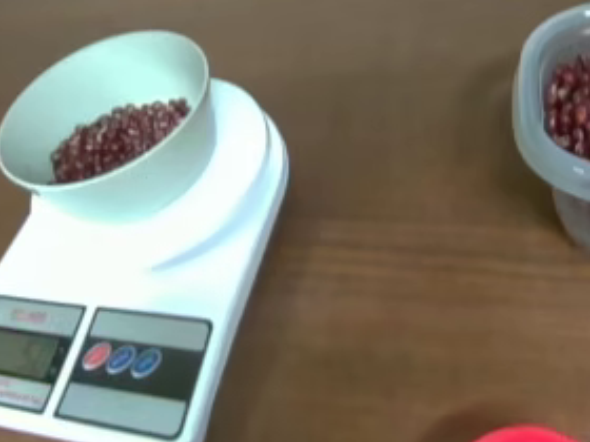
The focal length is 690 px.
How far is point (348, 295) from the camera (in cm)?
33.9
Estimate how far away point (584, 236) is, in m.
0.31
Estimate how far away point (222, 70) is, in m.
0.50
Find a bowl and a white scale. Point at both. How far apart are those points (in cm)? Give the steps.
Bowl: pixel (140, 68), depth ≈ 40.9 cm
White scale: pixel (91, 346), depth ≈ 33.6 cm
Offset across the image ≈ 14.6 cm
Depth offset = 40.9 - 33.6 = 7.3 cm
Total distance = √(offset across the image² + depth offset²) = √(14.6² + 7.3²) = 16.3 cm
